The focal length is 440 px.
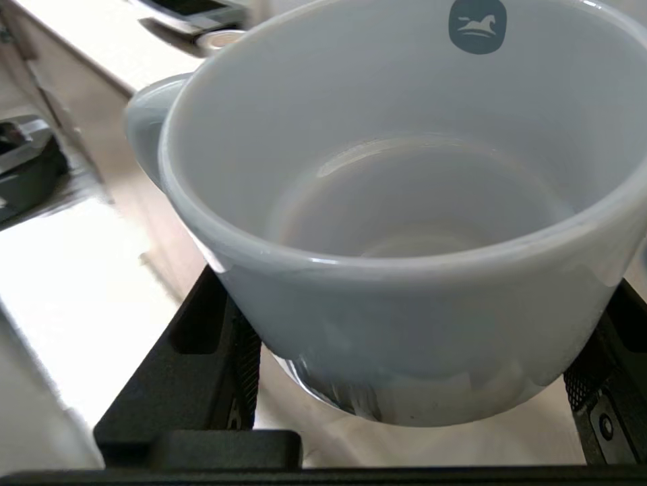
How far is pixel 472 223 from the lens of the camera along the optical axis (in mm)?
117

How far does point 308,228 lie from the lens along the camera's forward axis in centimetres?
11.6

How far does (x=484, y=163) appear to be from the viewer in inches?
4.39

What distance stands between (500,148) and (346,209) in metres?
0.043

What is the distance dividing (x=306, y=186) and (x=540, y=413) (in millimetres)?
304

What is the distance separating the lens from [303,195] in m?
0.116

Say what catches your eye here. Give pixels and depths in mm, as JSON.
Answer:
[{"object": "empty cup", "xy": [420, 203], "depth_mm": 121}]

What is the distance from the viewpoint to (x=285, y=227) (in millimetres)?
113

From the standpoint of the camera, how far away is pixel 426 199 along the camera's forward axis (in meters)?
0.120

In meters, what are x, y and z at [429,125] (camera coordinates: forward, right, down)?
(0.114, 0.028, -0.031)

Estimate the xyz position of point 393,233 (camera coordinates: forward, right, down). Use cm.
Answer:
(12.4, 2.0, -0.3)

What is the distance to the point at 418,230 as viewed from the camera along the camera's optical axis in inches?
4.82

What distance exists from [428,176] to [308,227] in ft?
0.117

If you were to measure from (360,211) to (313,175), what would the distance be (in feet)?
0.054

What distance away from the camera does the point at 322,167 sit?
118mm
